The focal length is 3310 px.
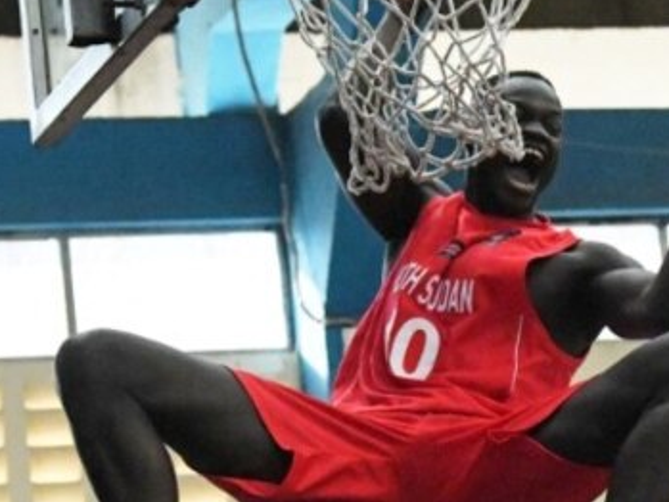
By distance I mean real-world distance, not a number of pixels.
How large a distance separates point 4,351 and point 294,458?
8.58 m

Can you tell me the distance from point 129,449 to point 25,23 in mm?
1394

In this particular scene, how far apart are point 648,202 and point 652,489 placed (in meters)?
8.98

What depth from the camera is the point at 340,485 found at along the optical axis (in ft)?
21.5

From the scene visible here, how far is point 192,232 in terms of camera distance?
1535cm

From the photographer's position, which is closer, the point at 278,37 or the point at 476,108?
the point at 476,108

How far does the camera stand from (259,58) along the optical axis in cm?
1525

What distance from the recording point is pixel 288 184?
49.8ft

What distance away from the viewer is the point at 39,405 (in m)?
15.0

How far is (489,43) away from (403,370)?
884 millimetres

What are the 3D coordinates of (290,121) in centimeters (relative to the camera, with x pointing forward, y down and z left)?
(1520, -59, 20)

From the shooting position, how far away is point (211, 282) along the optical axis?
15344 mm

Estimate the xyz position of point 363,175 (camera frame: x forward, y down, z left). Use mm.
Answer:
(7292, -167, -63)

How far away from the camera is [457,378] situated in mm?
6771

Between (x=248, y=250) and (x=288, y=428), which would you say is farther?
(x=248, y=250)

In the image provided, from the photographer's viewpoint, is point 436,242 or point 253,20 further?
point 253,20

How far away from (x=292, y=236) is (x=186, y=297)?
56 centimetres

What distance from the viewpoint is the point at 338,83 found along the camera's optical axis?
725 centimetres

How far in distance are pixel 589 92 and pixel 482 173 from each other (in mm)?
9996

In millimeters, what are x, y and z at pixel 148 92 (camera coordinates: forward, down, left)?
(16426, -783, 921)

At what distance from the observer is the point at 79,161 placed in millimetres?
15036
